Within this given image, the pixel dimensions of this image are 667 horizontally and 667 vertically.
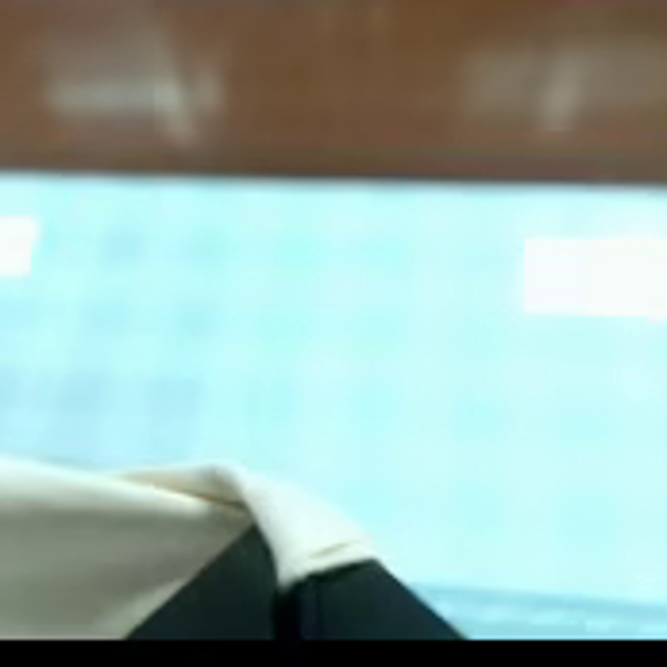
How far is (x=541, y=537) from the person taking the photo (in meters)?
0.644

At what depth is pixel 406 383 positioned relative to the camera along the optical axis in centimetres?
71.9

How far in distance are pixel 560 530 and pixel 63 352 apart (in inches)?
16.72

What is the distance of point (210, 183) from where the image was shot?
2.742 feet

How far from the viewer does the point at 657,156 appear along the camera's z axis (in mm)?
825

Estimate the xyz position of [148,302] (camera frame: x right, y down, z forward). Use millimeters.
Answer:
(-162, -27, 768)

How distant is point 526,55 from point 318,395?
1.142 ft

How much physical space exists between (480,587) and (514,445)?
0.118m

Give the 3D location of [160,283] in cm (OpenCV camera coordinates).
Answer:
(-15.4, -4.5, 77.8)

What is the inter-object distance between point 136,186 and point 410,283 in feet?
0.916

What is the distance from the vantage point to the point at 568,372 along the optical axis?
71.9cm

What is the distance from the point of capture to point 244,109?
32.27 inches

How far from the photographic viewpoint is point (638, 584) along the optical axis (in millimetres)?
624

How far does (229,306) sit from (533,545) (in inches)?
12.54

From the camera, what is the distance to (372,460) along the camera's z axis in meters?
0.684

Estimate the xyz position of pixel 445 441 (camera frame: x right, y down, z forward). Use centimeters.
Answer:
(8.7, 8.4, 69.1)

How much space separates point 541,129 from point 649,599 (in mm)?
420

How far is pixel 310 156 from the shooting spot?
84.0 centimetres
